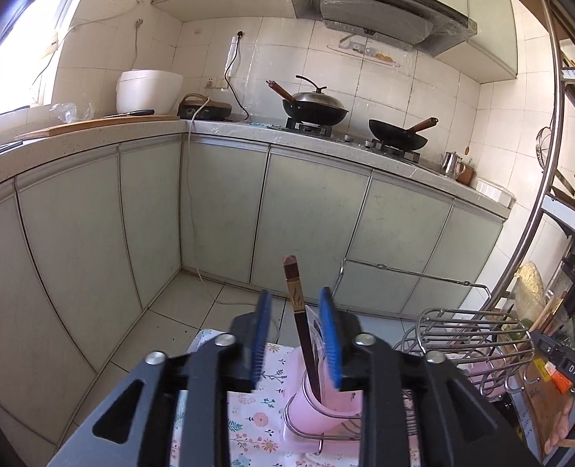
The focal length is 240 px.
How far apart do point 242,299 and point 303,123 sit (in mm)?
908

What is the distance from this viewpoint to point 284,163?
2.799 ft

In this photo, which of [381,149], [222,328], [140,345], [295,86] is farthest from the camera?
[295,86]

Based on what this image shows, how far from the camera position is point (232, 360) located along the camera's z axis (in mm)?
72

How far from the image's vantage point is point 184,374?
2.55 inches

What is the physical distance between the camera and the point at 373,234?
924 mm

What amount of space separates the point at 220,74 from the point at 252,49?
0.253 metres

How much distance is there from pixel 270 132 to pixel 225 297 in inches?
30.63

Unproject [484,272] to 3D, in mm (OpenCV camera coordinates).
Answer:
(1027, 203, 890)

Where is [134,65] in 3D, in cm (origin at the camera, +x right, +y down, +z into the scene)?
(-86.3, -93.9, 84.5)

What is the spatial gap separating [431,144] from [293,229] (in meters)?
1.058

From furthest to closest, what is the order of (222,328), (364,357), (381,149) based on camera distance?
1. (381,149)
2. (222,328)
3. (364,357)

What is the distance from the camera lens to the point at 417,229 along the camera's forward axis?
34.76 inches

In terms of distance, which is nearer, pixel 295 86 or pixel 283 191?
pixel 283 191

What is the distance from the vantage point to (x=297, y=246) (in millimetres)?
997

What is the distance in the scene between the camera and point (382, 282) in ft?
3.338

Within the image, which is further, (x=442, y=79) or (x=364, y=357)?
(x=442, y=79)

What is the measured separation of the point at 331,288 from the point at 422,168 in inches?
26.19

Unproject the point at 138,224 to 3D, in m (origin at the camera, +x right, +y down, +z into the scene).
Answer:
(-0.529, -0.033, 0.710)

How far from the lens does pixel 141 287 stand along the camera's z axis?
2.609 ft

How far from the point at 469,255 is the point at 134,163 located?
1441 mm

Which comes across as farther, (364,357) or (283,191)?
(283,191)

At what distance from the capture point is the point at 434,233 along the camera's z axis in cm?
87.6
